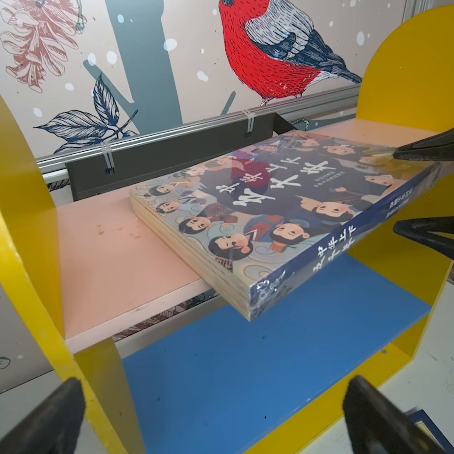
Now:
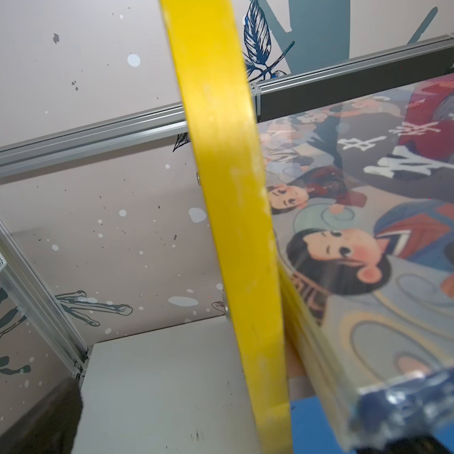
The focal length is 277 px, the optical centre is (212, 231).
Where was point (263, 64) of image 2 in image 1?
[115, 126]
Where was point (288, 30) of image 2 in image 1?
[131, 101]
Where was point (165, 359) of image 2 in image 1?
hidden
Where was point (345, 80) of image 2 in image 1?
[177, 140]
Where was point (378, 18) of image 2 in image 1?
[197, 96]
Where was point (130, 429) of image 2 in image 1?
out of view
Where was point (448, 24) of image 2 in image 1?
[245, 102]
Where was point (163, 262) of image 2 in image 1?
hidden
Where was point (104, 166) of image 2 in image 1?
out of view
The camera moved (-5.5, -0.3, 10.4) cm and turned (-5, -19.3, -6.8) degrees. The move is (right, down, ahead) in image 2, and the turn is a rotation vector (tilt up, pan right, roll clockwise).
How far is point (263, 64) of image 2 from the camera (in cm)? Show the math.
Match in image 1: (115, 126)
Lens distortion: small, but non-square pixels can throw off triangulation
Depth ≈ 40.7 cm
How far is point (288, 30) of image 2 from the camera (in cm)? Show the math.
Match in image 1: (131, 101)
Lens distortion: small, but non-square pixels can throw off triangulation
Depth ≈ 38.9 cm
